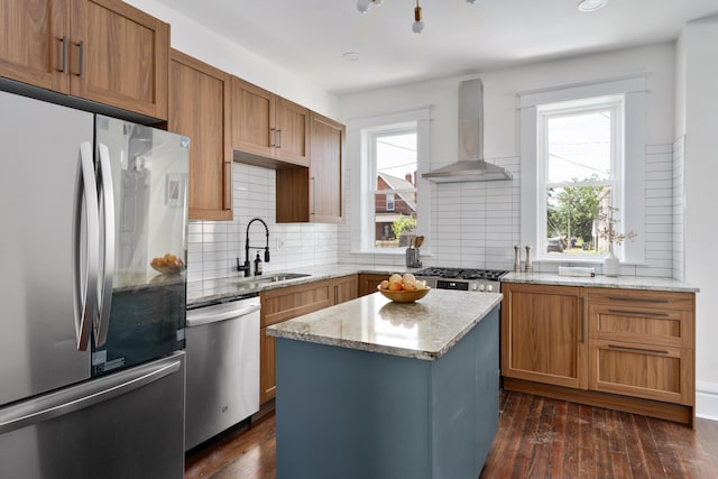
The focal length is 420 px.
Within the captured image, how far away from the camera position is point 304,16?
302 centimetres

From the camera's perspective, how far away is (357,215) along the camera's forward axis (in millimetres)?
4777

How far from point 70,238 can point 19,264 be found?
17 cm

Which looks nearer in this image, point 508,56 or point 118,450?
point 118,450

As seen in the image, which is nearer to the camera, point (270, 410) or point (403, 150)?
point (270, 410)

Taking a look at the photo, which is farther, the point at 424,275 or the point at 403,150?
the point at 403,150

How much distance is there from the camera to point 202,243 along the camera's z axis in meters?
3.13

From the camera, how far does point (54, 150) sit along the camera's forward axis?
1.50 metres

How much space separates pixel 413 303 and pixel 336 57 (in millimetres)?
2585

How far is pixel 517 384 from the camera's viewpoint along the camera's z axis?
346 cm

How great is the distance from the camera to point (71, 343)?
1.56m

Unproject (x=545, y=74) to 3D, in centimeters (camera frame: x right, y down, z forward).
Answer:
(172, -152, 383)

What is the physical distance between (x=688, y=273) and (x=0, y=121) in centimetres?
406

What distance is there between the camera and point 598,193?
3.79 metres

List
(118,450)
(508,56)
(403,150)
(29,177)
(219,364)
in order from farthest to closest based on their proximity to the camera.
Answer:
1. (403,150)
2. (508,56)
3. (219,364)
4. (118,450)
5. (29,177)

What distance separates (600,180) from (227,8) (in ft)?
11.1

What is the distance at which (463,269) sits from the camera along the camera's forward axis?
4.07 meters

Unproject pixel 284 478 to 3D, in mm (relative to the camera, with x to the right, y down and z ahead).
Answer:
(-304, 975, 1701)

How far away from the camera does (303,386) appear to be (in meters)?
1.64

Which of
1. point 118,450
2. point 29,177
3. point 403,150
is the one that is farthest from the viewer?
point 403,150

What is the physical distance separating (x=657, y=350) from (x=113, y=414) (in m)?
3.34

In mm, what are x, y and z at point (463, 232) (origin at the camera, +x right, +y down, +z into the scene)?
(1058, -68, 4207)

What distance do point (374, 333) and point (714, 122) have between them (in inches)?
126
